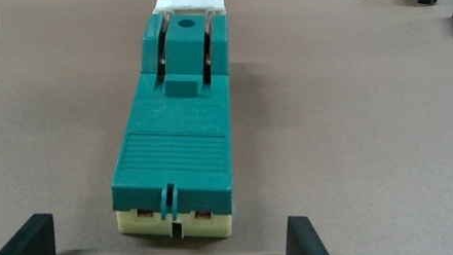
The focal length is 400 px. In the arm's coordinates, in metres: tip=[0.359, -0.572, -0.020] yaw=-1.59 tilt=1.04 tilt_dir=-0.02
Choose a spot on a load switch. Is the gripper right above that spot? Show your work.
Load switch: at (175, 121)
Going straight down, the gripper lands at: (170, 240)
Offset right in the picture ≈ 0.002 m
Offset up in the picture ≈ 0.029 m
Picture right, in the arm's axes = (cos(yaw), sin(yaw)) = (cos(-1.59), sin(-1.59)) = (-0.019, -1.000)
Picture up, in the arm's axes = (-sin(yaw), cos(yaw)) = (1.000, -0.019)
Move = offset right * picture right + offset up * picture up = 0.002 * (-0.019, -1.000) + 0.029 * (1.000, -0.019) = (0.029, -0.003) m
New position = tip + move = (0.359, -0.572) + (0.029, -0.003) = (0.388, -0.575) m
Length of the move = sqrt(0.029^2 + (-0.003)^2) = 0.029 m
Lined up (within 0.02 m)? 0.029 >= 0.02, so no
